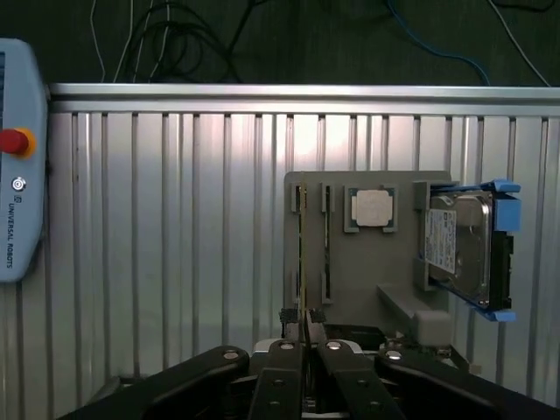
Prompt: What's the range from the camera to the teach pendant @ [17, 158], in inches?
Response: about 16.2 inches

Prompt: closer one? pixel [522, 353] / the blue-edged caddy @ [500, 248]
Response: the blue-edged caddy @ [500, 248]

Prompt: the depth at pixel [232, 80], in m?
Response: about 1.272 metres

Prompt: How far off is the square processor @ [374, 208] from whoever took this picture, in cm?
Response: about 41.7 centimetres

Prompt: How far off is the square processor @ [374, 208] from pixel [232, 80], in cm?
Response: about 102.5 centimetres

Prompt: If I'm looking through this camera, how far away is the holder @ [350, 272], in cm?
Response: about 43.4 centimetres

